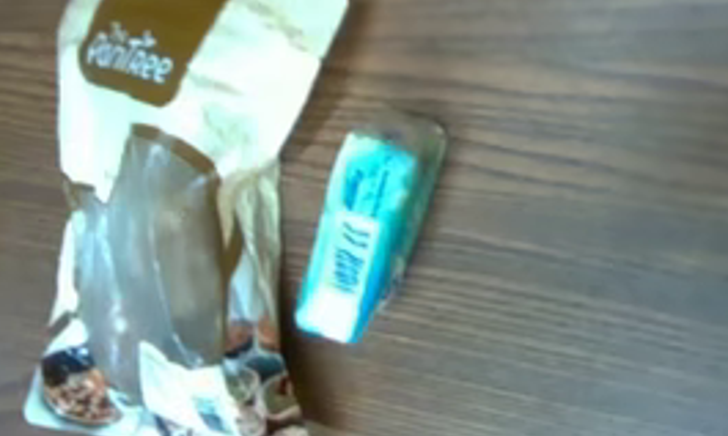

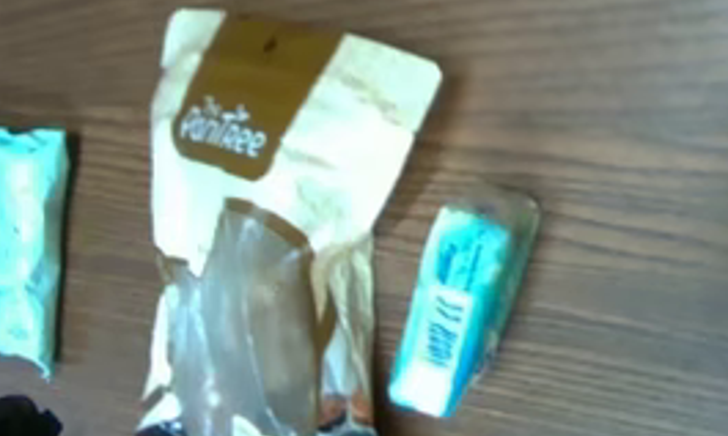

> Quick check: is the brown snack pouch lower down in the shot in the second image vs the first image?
yes
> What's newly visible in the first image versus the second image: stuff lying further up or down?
down
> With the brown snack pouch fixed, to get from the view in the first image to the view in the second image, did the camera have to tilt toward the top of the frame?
yes
